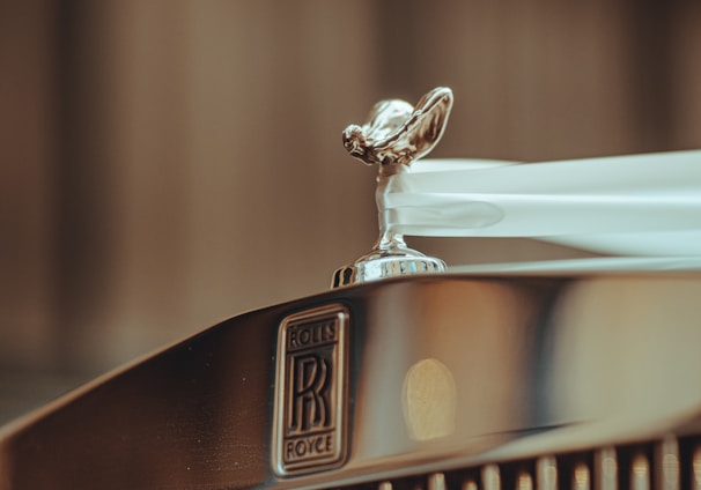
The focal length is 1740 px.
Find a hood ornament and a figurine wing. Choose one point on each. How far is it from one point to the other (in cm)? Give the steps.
Hood ornament: pixel (395, 156), depth ≈ 90.2 cm
Figurine wing: pixel (418, 130), depth ≈ 88.8 cm
Gap across the image ≈ 1.7 cm
Depth gap = 90.2 − 88.8 = 1.4 cm
Straight-line distance = √(gap across the image² + depth gap²) = √(1.7² + 1.4²) = 2.2 cm
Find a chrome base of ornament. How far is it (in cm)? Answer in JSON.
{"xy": [386, 266], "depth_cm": 88.9}
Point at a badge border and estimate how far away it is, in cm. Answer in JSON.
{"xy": [338, 400], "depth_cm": 78.8}
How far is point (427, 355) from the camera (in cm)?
77.6
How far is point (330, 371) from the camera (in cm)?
79.1
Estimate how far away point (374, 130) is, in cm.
91.2
